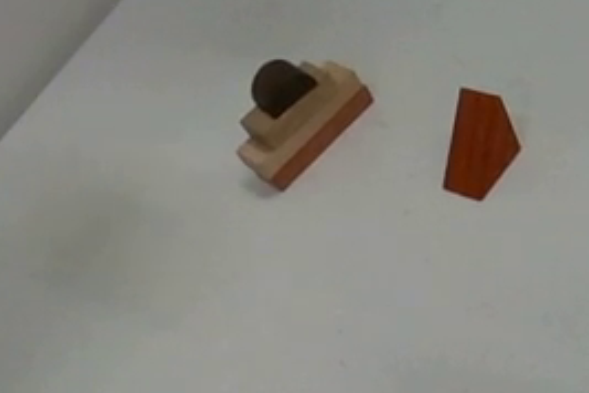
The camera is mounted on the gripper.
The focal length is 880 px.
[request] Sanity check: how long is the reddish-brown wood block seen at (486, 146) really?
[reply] 5.8cm
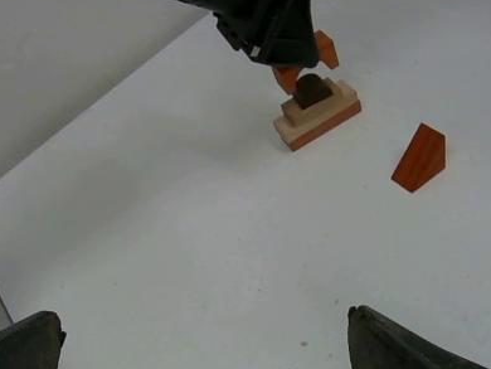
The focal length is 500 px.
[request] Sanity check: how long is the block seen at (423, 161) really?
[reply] 5.7cm
